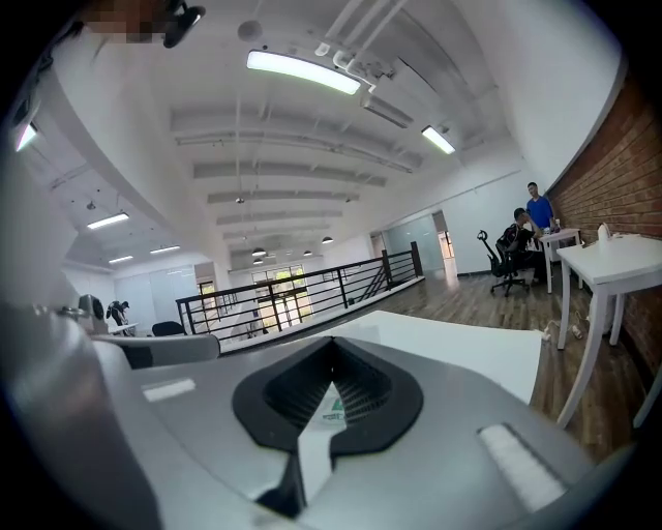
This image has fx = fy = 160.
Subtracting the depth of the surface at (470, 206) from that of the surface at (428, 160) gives 2 feet.
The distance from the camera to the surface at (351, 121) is 7 feet.
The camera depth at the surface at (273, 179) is 12 feet.
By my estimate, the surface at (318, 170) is 12 feet from the camera.
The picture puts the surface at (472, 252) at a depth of 10 feet.
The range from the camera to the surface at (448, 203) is 11 feet.
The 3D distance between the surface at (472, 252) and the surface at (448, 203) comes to 5 feet.
